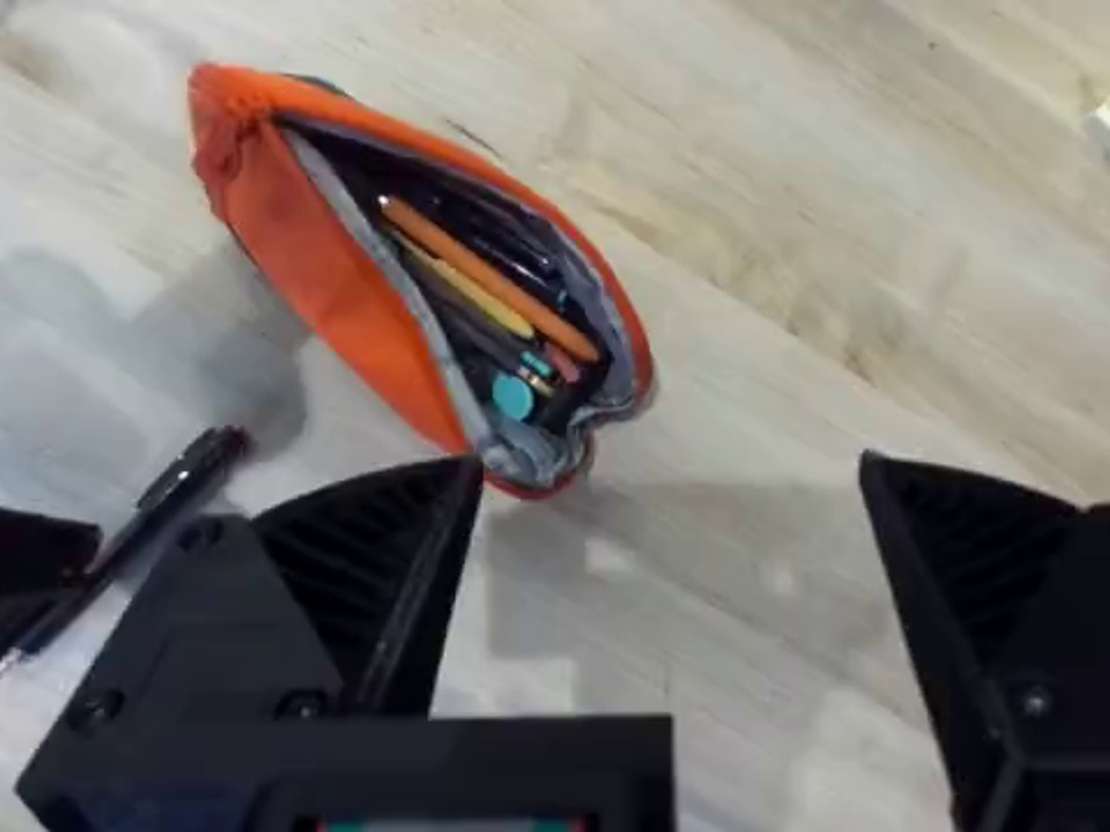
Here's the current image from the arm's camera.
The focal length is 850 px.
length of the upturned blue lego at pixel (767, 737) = Upturned blue lego not found
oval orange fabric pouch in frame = Yes
